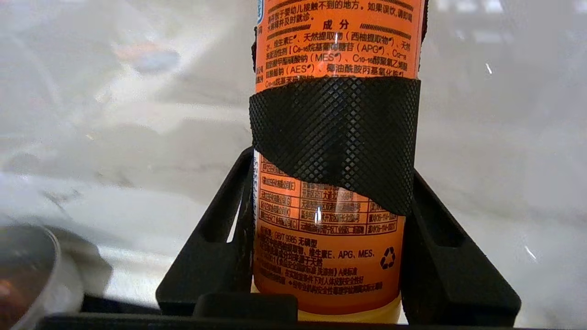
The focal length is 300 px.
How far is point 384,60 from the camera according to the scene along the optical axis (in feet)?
0.265

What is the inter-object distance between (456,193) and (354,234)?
30.0 centimetres

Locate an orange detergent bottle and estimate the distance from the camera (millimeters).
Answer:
(330,257), 84 millimeters

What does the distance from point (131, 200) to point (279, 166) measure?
15.36 inches

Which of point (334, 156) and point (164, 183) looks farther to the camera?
point (164, 183)

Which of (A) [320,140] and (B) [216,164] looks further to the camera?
(B) [216,164]

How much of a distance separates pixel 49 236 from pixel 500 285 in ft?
1.886

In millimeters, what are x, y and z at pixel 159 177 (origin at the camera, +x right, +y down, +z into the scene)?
(-177, 11, 387)

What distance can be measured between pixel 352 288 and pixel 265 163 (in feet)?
0.147

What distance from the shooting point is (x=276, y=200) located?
88 millimetres

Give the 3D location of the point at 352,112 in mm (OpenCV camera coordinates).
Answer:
(15, -15, 78)

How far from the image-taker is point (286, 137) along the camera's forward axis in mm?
84

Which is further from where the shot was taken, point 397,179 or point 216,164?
point 216,164

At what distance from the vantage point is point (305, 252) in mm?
85

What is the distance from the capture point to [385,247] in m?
0.088

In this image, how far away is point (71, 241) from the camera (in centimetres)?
45.8

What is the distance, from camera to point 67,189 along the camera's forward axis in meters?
0.428

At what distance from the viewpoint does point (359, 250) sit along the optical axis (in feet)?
0.277
